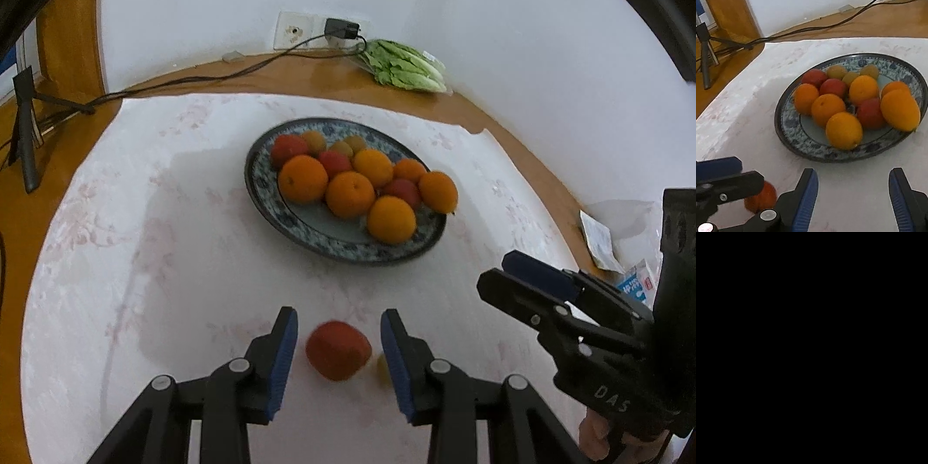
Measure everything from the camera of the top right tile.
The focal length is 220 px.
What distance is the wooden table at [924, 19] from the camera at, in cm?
37.2 cm
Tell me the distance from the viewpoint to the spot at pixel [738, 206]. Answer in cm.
20.4 cm
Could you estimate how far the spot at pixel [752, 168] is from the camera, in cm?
23.4 cm
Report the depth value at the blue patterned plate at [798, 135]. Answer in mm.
234 mm
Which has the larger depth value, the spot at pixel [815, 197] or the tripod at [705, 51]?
the tripod at [705, 51]
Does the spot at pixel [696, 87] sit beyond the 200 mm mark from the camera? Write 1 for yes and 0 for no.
1
